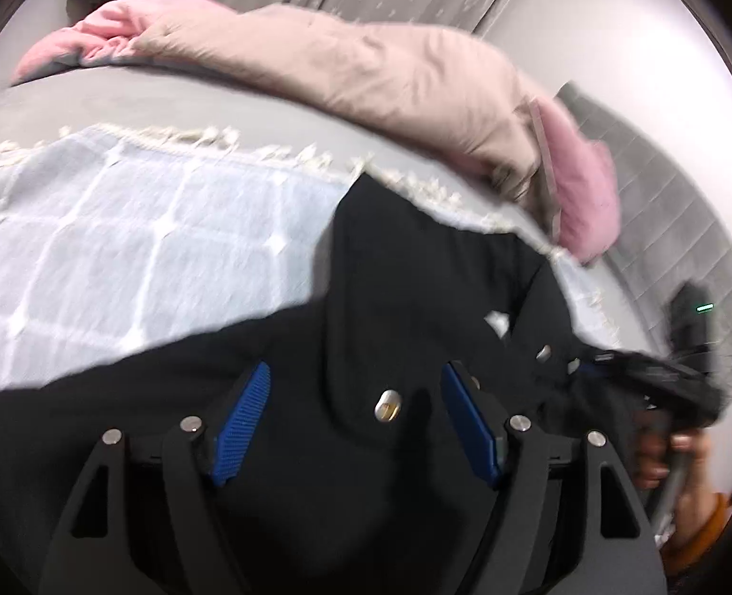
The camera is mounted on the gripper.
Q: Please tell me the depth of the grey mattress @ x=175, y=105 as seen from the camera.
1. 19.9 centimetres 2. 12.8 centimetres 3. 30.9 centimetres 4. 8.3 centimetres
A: 1
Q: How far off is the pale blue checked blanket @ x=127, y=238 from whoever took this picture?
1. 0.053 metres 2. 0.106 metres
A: 2
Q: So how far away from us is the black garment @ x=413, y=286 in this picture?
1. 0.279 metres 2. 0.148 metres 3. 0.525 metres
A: 2
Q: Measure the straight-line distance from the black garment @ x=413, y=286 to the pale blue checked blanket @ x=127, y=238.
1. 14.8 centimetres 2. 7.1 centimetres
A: 1
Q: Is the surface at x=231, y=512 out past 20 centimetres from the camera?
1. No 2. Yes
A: 1
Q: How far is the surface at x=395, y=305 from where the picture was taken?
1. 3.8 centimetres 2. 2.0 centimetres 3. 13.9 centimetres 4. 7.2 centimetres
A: 3
